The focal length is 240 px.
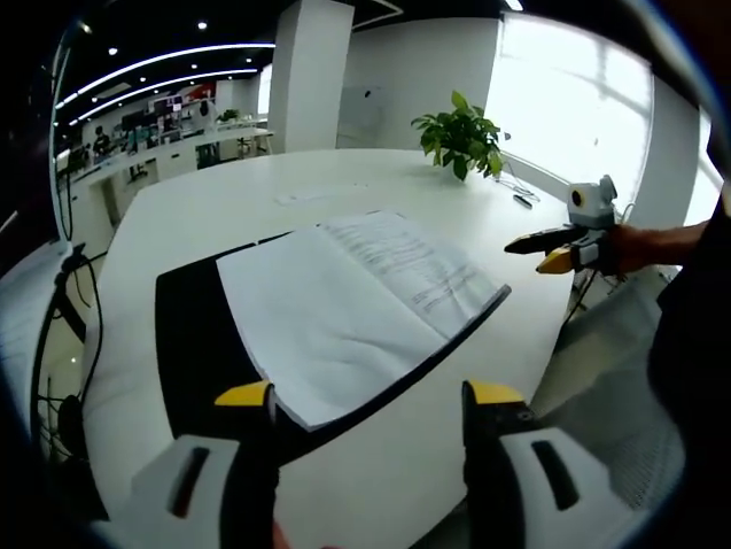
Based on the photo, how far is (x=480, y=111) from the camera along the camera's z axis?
77.0 centimetres

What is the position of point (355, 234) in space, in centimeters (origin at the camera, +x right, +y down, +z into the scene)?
(-1.8, -6.7, 40.9)

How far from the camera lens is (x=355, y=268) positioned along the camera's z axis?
0.340 m

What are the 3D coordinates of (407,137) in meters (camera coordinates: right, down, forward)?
(0.527, -1.715, 2.649)

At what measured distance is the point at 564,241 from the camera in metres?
0.270

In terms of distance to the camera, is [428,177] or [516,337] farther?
[428,177]

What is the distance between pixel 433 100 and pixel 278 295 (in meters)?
2.953

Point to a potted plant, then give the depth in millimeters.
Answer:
(463,137), 773 millimeters

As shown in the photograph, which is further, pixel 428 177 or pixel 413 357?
pixel 428 177

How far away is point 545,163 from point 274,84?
10.386 feet

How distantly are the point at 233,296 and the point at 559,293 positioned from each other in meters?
0.565

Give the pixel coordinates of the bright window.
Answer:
(572, 102)

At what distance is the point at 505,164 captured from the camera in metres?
1.986

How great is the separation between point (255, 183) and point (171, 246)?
1.157 ft

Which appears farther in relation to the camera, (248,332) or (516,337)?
(516,337)

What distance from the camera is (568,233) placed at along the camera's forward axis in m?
0.260

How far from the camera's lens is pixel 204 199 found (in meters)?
0.517

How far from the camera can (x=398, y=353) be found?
23.8cm

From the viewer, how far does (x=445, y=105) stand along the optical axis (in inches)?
84.24

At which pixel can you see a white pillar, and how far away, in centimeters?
[309, 74], 200.0 centimeters
